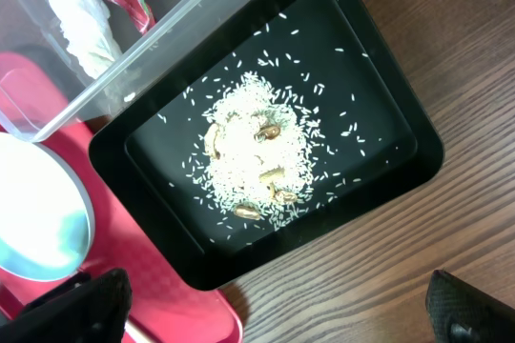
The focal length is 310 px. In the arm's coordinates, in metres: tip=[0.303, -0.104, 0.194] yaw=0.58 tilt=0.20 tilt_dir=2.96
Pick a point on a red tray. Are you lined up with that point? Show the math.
Red tray: at (180, 313)
Where the gripper would land: (311, 146)
Offset right in the image ~ -0.151 m
Offset up in the image ~ -0.216 m
Image right, in the arm's axes = (cos(yaw), sin(yaw)) = (cos(0.58), sin(0.58)) = (0.836, 0.548)
Image up, in the arm's axes = (-sin(yaw), cos(yaw)) = (-0.548, 0.836)
Move = offset right * image right + offset up * image up = -0.151 * (0.836, 0.548) + (-0.216) * (-0.548, 0.836) = (-0.008, -0.263) m
New position = tip + move = (0.303, -0.104) + (-0.008, -0.263) = (0.295, -0.367) m
Distance to move = sqrt((-0.008)**2 + (-0.263)**2) = 0.263 m
Lined up (within 0.02 m)? 0.263 >= 0.02, so no
